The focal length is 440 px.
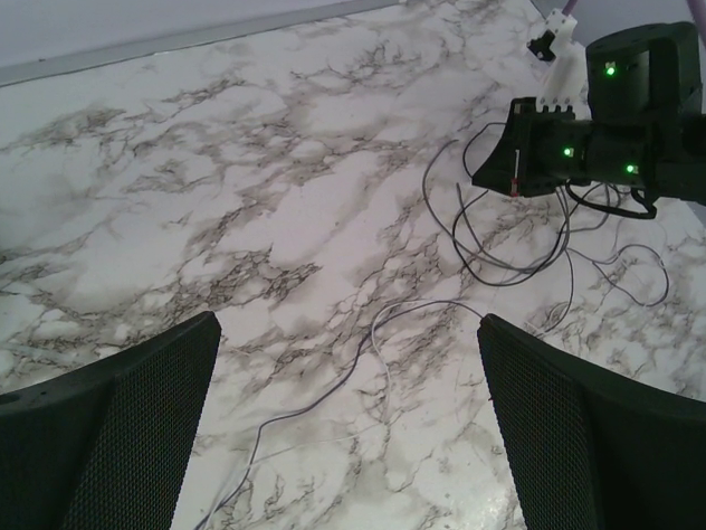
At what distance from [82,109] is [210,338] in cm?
45.3

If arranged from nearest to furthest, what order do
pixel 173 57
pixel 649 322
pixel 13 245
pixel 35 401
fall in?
pixel 35 401 < pixel 13 245 < pixel 173 57 < pixel 649 322

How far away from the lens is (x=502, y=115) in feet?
2.04

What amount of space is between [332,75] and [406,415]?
0.43 metres

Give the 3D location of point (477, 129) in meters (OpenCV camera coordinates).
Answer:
(0.172, -0.187, 0.601)

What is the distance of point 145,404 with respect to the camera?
9.7 centimetres

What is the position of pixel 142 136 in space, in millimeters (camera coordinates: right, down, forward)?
(-230, -139, 475)

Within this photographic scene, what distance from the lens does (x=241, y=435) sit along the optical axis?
15.59 inches

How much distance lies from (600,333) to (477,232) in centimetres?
19.5

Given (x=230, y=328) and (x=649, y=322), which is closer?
(x=230, y=328)

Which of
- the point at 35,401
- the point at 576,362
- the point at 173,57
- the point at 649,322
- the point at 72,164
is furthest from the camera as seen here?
the point at 649,322

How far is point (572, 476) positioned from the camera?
0.09 metres

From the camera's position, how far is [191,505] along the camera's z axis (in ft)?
1.21

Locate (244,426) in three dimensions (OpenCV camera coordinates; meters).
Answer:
(-0.100, 0.148, 0.399)

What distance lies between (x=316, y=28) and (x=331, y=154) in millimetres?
202

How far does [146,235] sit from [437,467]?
37.1 centimetres

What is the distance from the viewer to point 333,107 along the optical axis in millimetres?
552

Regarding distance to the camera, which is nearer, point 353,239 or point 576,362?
point 576,362

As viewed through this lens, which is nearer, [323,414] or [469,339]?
[323,414]

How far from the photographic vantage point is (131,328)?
15.95 inches

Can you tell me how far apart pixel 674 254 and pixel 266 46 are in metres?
0.62

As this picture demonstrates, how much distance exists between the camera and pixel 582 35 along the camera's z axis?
770 mm

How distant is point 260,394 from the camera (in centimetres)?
41.3
